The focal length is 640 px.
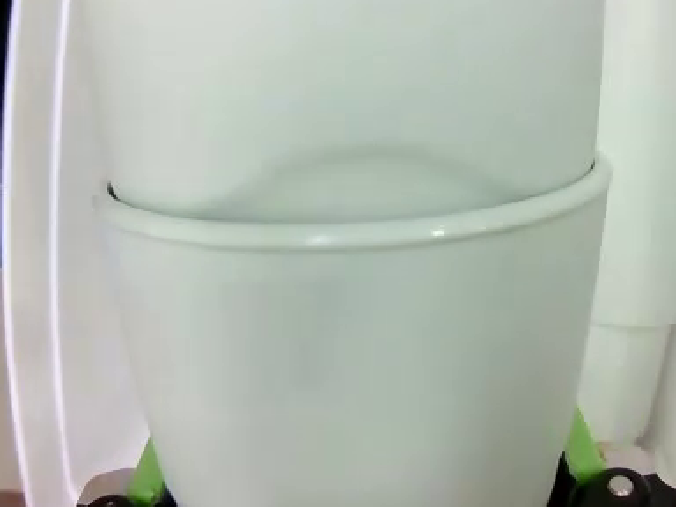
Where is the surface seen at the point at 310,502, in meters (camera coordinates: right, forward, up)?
(-0.003, 0.081, -0.033)

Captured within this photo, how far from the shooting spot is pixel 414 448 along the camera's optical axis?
77mm

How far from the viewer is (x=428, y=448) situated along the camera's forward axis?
3.05 inches

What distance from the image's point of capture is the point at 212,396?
7.7 cm

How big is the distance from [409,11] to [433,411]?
1.80 inches

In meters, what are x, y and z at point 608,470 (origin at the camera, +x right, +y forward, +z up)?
(0.047, 0.100, -0.038)

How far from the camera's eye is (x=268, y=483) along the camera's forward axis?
81 millimetres

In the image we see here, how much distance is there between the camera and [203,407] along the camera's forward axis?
0.258 ft

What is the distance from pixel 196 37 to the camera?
0.06 meters

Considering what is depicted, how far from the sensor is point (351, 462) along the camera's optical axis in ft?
0.25

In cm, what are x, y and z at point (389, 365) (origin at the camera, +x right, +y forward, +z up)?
(0.6, 7.1, -1.3)

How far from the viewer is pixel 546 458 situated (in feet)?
0.31

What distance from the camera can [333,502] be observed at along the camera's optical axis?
80 mm
